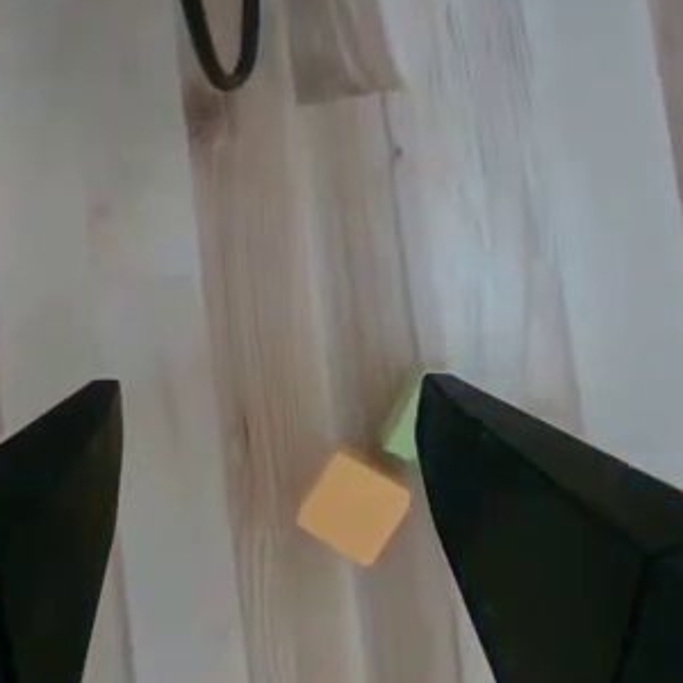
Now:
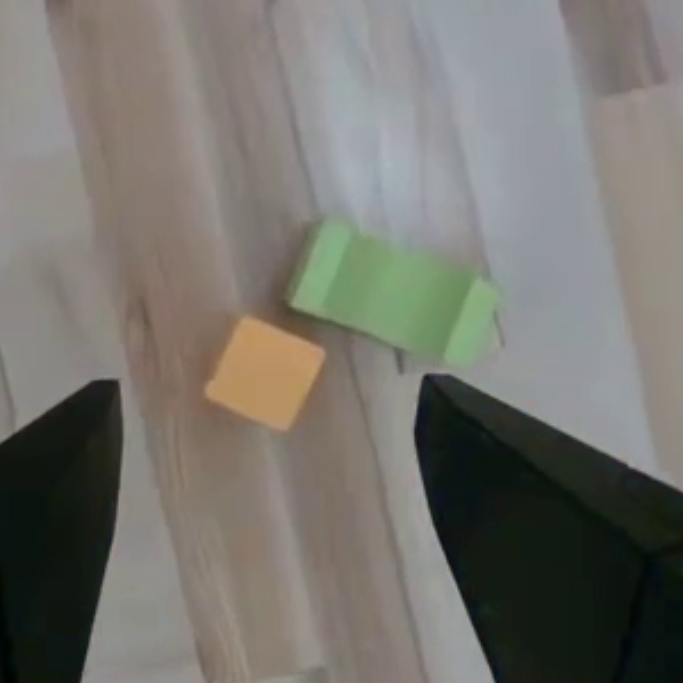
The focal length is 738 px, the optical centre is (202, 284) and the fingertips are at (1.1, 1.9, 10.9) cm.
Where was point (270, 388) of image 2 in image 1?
[357, 526]
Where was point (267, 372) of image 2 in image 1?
[355, 507]
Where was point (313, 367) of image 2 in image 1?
[399, 509]
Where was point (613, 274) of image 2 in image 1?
out of view
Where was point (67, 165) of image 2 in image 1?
[190, 288]
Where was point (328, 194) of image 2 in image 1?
[431, 344]
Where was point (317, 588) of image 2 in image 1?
out of view
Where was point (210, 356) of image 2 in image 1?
[303, 484]
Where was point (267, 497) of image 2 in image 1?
[344, 623]
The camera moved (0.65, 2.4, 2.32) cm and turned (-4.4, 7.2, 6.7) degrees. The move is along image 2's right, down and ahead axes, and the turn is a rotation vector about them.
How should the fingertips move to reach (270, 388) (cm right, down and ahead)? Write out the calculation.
Same point in image 1: (357, 526)
Lens distortion: small
Corrected for the turn = (357, 526) rotated by (4.4, -7.2, -6.7) degrees = (283, 447)
Disparity in y = 447 - 388 = 59 px
Pixels from centre = 447 - 284 = 163 px
Depth = (focal length * move down - pixels from centre * move ahead) / disparity = (738 * 2.4 - 163 * 2.32) / 59 = (1771.2 - 378.16) / 59 = 1393.04 / 59 = 23.6 cm
Right of the camera = (x - centre x) * depth / focal length = (270 - 202) * 23.6 / 738 = 2.2 cm
Down from the camera = (y - centre y) * depth / focal length = (388 - 284) * 23.6 / 738 = 3.3 cm
Offset = (right, down, depth) - fingertips = (2.2, 3.3, 23.6) - (1.1, 1.9, 10.9) = (1.1, 1.4, 12.7) cm
Would closing now pinch that exact spot? no
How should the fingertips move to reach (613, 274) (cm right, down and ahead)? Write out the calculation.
Same point in image 1: out of view, so can't triangulate
Depth by eye ≈ 25.8 cm
Right of the camera = (x - centre x) * depth / focal length = (613 - 202) * 25.8 / 738 = 14.4 cm
Down from the camera = (y - centre y) * depth / focal length = (274 - 284) * 25.8 / 738 = -0.3 cm
Offset = (right, down, depth) - fingertips = (14.4, -0.3, 25.8) - (1.1, 1.9, 10.9) = (13.3, -2.2, 14.9) cm
Would closing now pinch that exact spot? no
